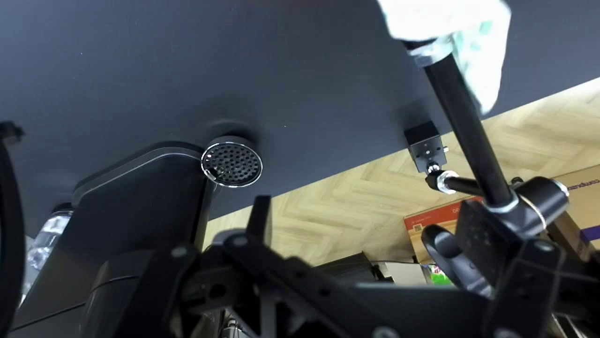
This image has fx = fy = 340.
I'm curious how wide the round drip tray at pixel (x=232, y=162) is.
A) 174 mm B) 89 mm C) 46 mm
B
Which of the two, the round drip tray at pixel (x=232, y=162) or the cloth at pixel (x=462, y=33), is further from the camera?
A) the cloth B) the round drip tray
B
